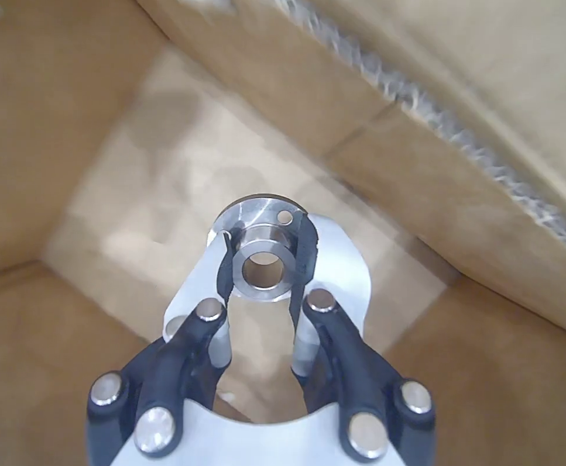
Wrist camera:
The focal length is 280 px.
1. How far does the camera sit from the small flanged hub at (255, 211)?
12.9 cm
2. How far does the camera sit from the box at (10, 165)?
14.7 cm
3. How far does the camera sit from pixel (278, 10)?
6.4 cm
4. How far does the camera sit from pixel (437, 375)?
18.1 cm
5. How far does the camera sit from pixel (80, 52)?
14.1 cm
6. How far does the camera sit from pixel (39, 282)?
22.2 cm
